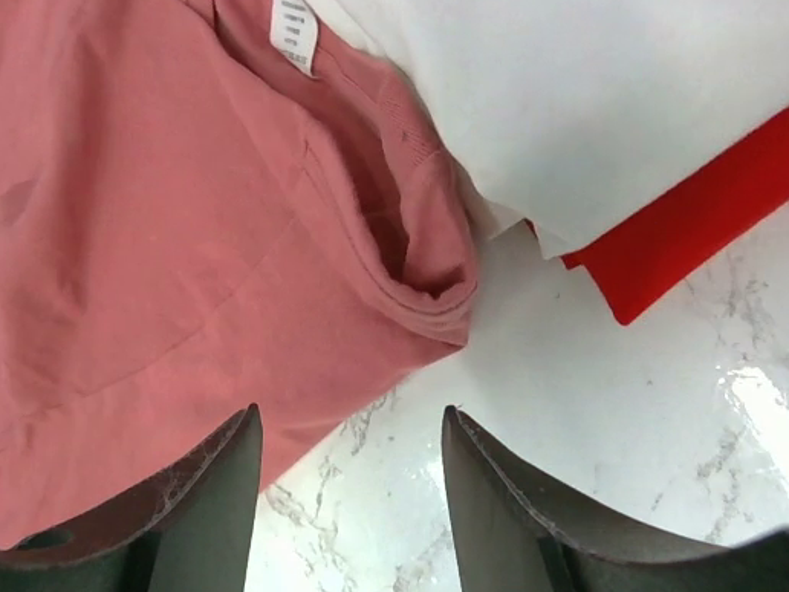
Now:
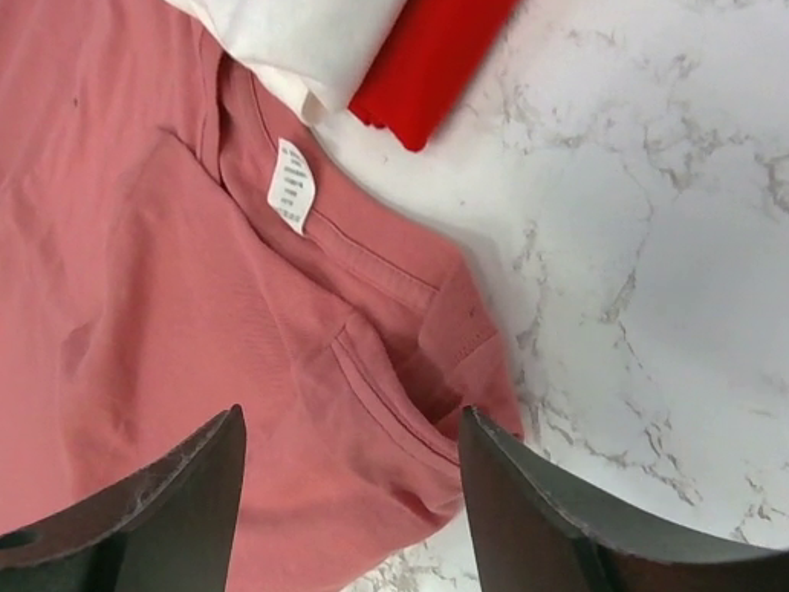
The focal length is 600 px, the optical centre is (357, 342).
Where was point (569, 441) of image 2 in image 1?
out of view
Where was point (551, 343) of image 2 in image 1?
hidden
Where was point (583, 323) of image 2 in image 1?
hidden
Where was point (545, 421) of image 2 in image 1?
out of view
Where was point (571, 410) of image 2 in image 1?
out of view
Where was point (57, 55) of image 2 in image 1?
out of view
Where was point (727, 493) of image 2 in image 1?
out of view
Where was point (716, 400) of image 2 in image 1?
out of view
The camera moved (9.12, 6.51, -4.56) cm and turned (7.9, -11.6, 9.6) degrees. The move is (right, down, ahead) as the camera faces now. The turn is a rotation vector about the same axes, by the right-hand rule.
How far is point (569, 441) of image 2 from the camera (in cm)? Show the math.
Same point in image 1: out of view, so can't triangulate
Depth by eye ≈ 18.1 cm
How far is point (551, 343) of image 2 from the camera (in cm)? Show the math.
Same point in image 1: hidden, so can't triangulate
Depth by eye ≈ 18.4 cm
